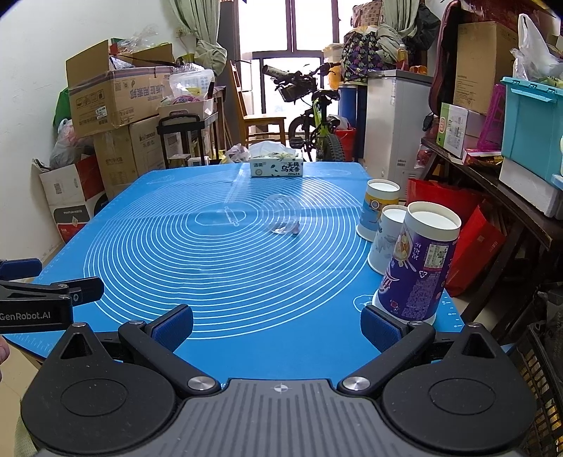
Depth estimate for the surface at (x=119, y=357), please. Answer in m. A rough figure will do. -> 0.08 m
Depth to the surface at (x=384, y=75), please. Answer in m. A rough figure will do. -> 1.25 m
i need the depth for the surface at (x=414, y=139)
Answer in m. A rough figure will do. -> 1.28 m
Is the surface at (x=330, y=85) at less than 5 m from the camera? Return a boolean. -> true
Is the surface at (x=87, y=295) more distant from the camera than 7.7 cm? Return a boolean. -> true
